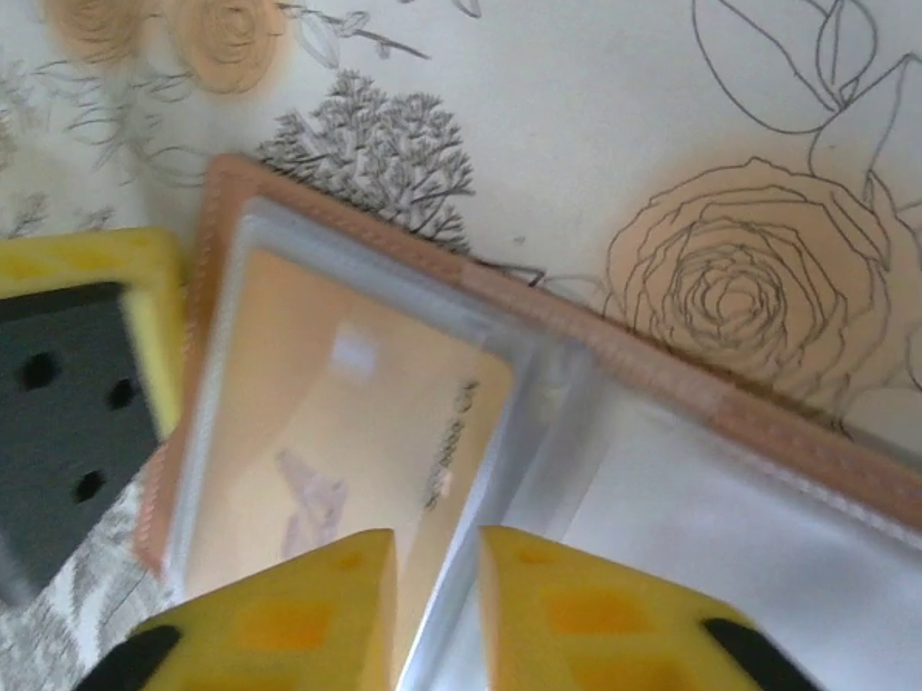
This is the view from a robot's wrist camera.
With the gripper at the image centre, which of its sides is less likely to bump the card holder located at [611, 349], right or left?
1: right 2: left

2

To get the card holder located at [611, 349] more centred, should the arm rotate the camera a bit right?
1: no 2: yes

2

